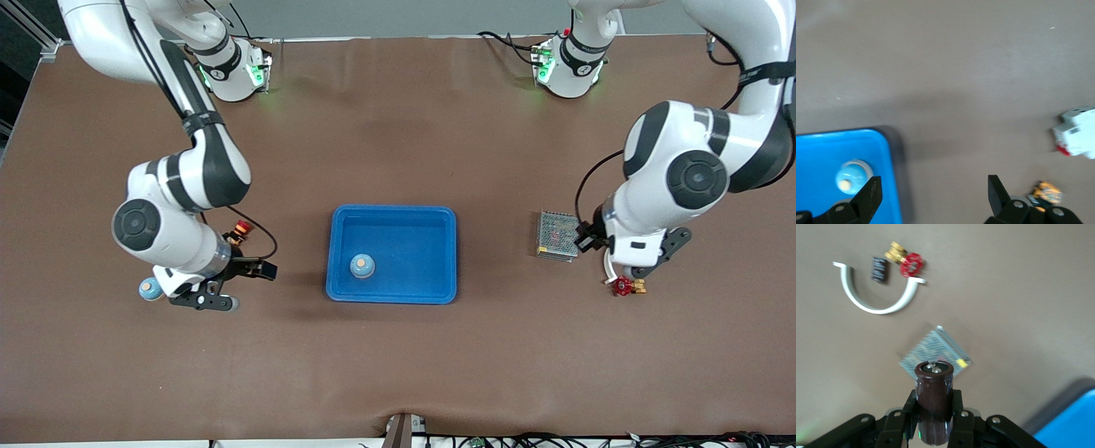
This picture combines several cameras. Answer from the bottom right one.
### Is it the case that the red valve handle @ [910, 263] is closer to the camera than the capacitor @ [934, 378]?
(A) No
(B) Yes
A

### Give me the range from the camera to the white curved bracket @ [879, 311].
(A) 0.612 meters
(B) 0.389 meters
B

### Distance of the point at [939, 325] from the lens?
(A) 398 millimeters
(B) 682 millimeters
A

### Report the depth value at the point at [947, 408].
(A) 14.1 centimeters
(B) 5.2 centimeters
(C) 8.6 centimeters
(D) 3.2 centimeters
A

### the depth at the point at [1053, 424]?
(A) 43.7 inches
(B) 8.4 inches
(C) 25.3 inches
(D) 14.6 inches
D

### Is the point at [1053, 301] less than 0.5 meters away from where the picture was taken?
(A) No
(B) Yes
B

